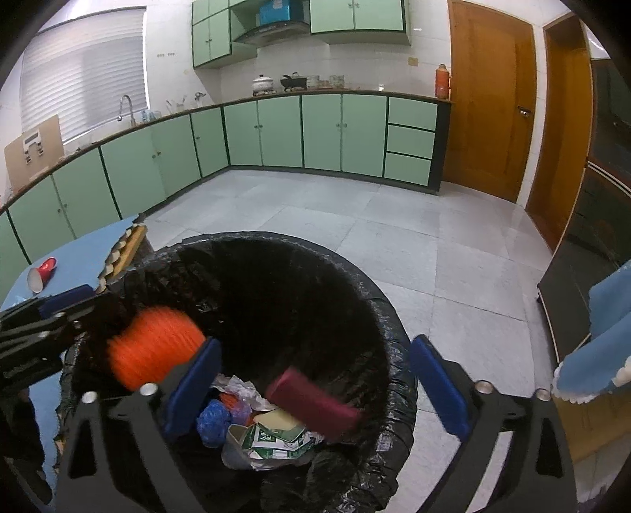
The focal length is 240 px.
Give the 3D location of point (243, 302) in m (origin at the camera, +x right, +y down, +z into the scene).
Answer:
(-0.098, 0.045, 0.311)

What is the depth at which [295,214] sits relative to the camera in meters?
1.484

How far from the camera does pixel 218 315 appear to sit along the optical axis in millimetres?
309

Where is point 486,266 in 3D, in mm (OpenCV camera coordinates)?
(889, -10, 1043)

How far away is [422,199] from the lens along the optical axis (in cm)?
165.4

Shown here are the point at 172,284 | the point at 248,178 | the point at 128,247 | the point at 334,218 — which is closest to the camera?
the point at 172,284

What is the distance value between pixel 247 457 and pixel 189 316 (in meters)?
0.204

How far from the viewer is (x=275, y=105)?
5.868 ft

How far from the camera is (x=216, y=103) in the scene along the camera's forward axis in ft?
7.789

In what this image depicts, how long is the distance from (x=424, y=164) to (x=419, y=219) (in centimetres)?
57.0

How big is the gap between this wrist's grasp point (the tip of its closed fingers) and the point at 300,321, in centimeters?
16.6

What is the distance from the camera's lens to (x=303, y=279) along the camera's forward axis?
273 millimetres

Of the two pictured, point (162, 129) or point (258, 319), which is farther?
point (162, 129)

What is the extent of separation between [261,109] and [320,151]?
0.726m

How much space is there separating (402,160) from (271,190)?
1066 millimetres

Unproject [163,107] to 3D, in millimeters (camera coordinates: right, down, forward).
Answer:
(-1633, -1715, 1754)

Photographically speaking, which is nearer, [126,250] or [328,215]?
[126,250]

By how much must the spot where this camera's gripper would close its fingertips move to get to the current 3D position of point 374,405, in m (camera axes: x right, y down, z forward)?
(0.044, 0.069, 0.033)

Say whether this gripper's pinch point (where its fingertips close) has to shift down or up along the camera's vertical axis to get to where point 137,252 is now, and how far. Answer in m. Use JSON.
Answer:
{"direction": "up", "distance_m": 0.068}

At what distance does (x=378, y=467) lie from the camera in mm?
102

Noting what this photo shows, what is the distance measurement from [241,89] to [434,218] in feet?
8.677

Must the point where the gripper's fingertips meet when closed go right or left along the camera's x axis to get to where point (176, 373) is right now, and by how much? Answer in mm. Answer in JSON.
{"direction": "left", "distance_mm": 54}

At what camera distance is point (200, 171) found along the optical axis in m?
2.064

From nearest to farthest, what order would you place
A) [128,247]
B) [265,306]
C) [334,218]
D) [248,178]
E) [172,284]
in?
[172,284] < [265,306] < [128,247] < [334,218] < [248,178]

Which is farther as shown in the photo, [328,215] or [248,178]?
[248,178]

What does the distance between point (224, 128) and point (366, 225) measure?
6.327 ft

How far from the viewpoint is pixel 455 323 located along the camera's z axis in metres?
0.797
